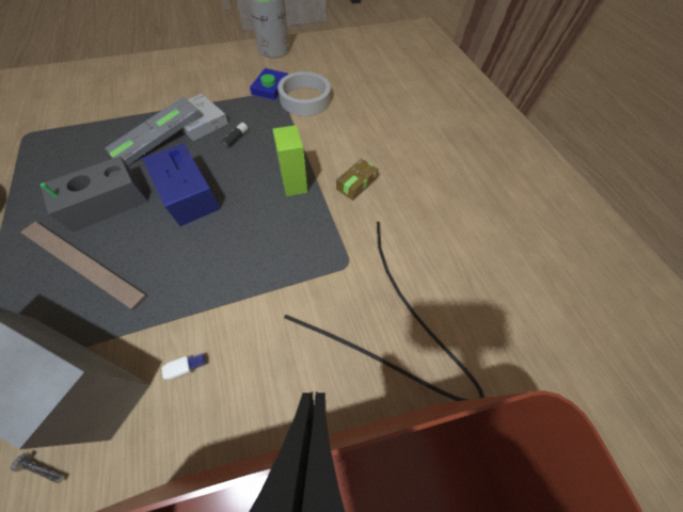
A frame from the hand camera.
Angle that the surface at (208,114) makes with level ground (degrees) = 1
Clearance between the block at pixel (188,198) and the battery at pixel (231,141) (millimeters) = 56
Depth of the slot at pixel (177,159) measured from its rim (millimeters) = 8
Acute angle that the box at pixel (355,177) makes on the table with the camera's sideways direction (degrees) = 49
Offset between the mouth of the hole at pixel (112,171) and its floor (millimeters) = 8
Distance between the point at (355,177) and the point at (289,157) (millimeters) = 103
